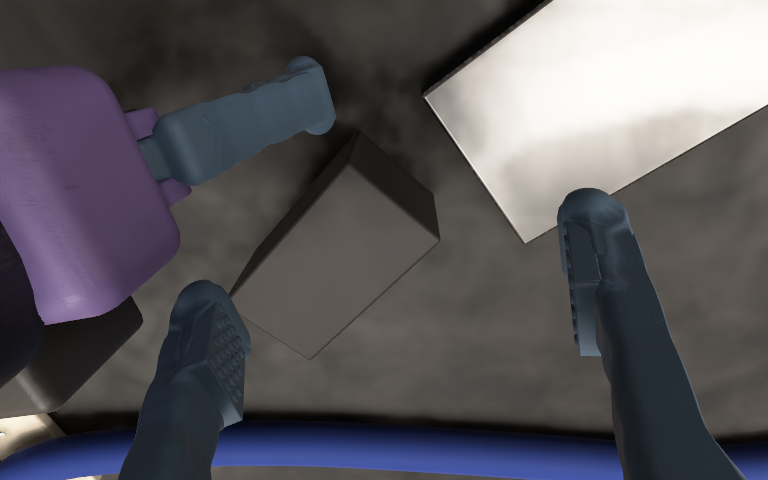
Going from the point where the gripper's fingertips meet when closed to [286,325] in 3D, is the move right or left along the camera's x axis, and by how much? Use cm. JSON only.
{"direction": "left", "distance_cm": 4.7}

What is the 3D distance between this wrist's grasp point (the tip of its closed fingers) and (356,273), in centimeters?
4.9

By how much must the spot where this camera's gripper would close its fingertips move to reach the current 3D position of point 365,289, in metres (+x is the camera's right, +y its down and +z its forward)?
(-0.010, 0.011, 0.050)

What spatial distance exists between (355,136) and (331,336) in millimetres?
92

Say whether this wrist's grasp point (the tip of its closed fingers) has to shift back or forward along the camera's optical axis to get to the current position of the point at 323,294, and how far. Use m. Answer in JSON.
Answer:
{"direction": "forward", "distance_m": 0.052}

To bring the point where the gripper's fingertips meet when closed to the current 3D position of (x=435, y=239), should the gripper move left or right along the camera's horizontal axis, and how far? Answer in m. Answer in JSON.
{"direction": "right", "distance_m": 0.018}

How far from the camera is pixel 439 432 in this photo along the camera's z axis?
11.24 inches

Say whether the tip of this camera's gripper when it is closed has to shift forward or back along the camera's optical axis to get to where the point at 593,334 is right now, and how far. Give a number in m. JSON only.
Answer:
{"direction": "back", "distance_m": 0.039}

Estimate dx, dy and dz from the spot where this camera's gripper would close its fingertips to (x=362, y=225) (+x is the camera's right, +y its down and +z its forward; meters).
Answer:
(-0.011, -0.016, 0.036)

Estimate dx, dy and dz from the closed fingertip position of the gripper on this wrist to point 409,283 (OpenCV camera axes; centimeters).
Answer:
(1.2, 1.4, 10.8)

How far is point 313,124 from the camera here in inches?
6.62

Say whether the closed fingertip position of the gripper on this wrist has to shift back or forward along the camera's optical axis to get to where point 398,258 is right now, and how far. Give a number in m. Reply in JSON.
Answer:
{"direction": "forward", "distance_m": 0.042}

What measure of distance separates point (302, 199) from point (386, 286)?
58mm

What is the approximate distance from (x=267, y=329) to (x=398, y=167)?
0.318 feet

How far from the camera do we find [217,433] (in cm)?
10.5

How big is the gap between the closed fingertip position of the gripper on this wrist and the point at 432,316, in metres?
0.13

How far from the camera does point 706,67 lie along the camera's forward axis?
171 millimetres

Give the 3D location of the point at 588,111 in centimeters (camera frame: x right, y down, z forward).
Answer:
(8.6, -5.4, 18.1)

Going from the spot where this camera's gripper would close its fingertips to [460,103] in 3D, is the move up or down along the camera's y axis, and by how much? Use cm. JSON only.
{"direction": "up", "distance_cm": 6.8}

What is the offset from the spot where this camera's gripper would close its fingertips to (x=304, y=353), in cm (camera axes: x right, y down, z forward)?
(-4.0, 4.3, 6.9)
